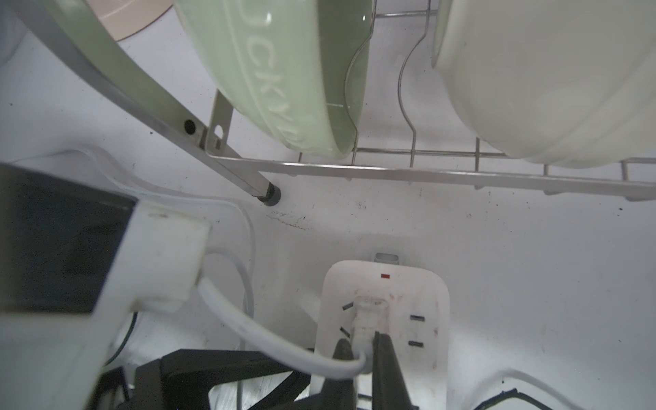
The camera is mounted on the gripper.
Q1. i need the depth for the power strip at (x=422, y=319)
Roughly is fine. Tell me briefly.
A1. The power strip at (x=422, y=319) is at a depth of 5 in.

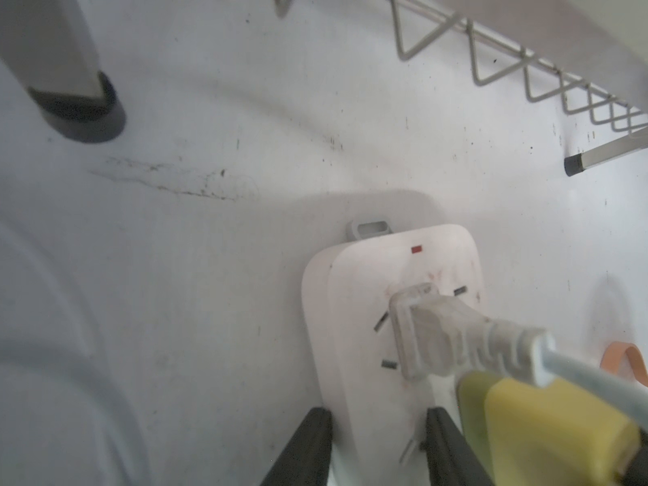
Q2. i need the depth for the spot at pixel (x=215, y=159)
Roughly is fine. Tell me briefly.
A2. The spot at pixel (x=215, y=159) is at a depth of 4 in.

